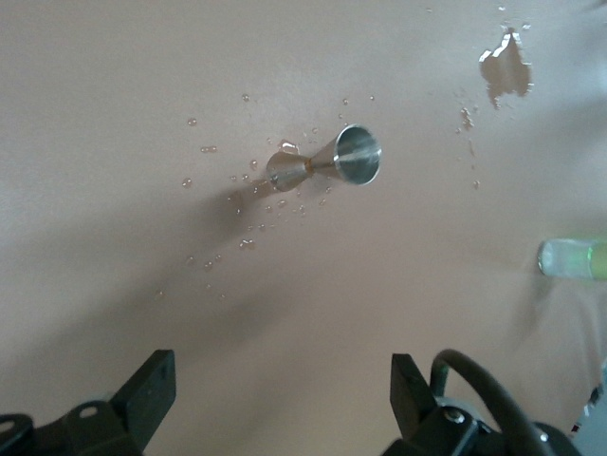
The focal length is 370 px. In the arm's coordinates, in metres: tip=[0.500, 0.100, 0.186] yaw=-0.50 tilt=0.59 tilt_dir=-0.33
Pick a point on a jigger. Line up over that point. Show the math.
Jigger: pixel (326, 161)
Going straight down, the gripper lands at: (177, 306)
Offset right in the picture ≈ 0.100 m
Offset up in the picture ≈ 0.121 m
Picture right, in the arm's axes = (cos(yaw), sin(yaw)) = (cos(-0.50), sin(-0.50)) = (0.878, -0.479)
Picture up, in the arm's axes = (-sin(yaw), cos(yaw)) = (0.479, 0.878)
Move = offset right × picture right + offset up × picture up = 0.100 × (0.878, -0.479) + 0.121 × (0.479, 0.878) = (0.146, 0.058) m
Target = tip + move = (0.500, 0.100) + (0.146, 0.058) = (0.646, 0.158) m
Distance to move = √(0.146² + 0.058²) = 0.157 m
Lined up already (within 0.02 m)? 0.157 ≥ 0.02, so no
